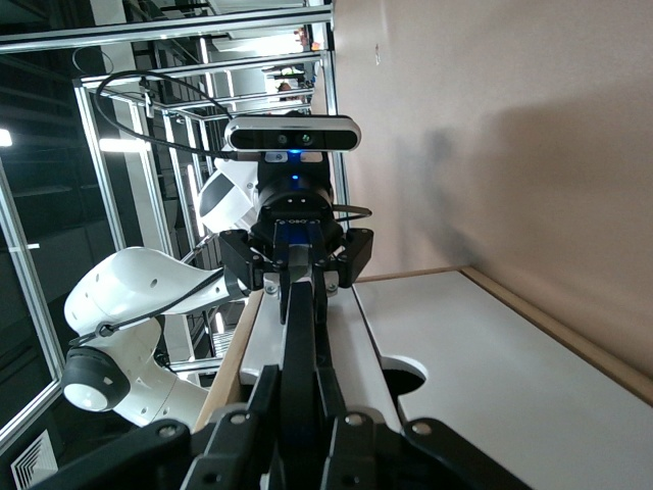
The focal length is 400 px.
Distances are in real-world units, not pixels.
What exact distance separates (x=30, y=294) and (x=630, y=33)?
65.68 inches

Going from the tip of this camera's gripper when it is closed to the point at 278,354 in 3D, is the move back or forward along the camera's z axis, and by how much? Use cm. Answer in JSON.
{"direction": "forward", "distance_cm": 6.2}

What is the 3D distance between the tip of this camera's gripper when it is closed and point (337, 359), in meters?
0.06

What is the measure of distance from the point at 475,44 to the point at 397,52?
24.7 cm

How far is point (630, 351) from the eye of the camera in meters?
0.18

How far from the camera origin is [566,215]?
0.22m

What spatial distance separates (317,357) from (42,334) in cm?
158.0

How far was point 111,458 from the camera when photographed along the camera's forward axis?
10.0 cm

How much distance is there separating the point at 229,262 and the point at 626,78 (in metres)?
0.26

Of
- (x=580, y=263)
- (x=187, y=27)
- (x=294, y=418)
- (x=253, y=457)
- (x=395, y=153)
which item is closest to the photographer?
(x=253, y=457)

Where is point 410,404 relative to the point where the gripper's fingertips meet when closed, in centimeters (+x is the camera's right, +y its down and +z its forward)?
(4.6, 0.9, 0.8)

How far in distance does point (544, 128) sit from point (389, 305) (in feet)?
0.49

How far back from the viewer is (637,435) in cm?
13.7

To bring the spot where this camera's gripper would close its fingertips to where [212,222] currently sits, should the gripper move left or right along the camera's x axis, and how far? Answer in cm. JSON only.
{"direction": "left", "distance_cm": 11.7}

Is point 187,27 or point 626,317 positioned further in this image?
point 187,27

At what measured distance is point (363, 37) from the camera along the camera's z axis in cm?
72.9

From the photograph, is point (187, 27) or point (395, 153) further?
point (187, 27)

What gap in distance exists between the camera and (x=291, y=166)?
32.0cm

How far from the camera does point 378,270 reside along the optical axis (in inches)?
34.66

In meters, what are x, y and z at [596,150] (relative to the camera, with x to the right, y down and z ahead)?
(0.129, -0.046, 0.189)

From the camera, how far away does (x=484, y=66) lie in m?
0.29

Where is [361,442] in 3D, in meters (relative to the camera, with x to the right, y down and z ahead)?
(0.009, 0.054, 0.108)

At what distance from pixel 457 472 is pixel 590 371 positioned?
0.12 meters

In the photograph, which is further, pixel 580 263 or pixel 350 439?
pixel 580 263

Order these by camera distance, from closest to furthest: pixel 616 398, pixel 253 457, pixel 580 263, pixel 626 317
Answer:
pixel 253 457
pixel 616 398
pixel 626 317
pixel 580 263

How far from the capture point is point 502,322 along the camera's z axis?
23.9cm

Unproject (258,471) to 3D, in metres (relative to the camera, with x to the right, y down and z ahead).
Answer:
(-0.021, 0.068, 0.119)
